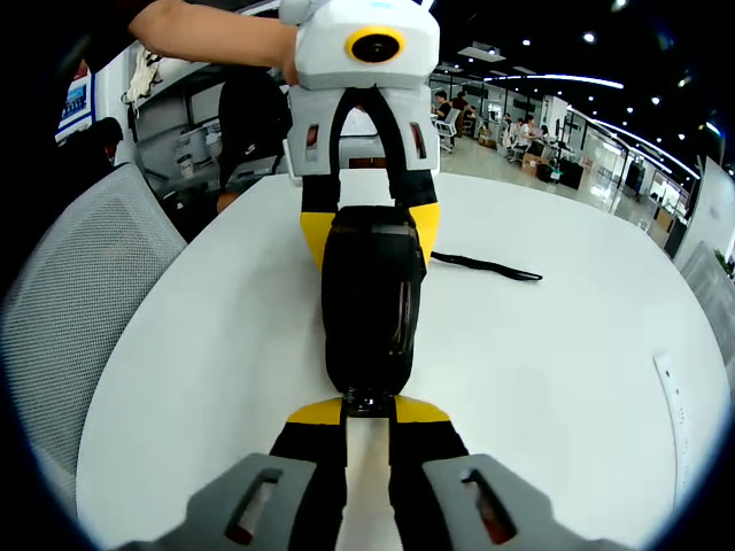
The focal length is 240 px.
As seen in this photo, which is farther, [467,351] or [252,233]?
[252,233]

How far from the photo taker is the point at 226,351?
0.485ft

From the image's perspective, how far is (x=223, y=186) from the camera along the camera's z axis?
36.33 inches

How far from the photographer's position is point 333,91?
0.364 ft

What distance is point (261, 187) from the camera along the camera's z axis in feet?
1.284

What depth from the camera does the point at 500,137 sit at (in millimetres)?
4198

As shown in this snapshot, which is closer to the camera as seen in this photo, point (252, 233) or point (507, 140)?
point (252, 233)

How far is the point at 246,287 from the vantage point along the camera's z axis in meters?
0.197

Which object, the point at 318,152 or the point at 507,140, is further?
the point at 507,140

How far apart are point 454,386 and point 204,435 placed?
159 millimetres

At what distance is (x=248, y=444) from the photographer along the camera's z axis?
0.336ft

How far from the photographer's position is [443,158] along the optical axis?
3498 mm

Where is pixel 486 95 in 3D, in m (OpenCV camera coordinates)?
(2.740, -4.525, 4.052)

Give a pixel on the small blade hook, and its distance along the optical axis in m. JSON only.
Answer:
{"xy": [364, 402], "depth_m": 0.107}

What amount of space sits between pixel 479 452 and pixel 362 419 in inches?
2.75

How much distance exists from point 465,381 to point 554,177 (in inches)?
196.24

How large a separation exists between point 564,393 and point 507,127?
5.821 m

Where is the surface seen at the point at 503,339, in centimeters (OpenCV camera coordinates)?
(9.7, 4.1, 15.8)
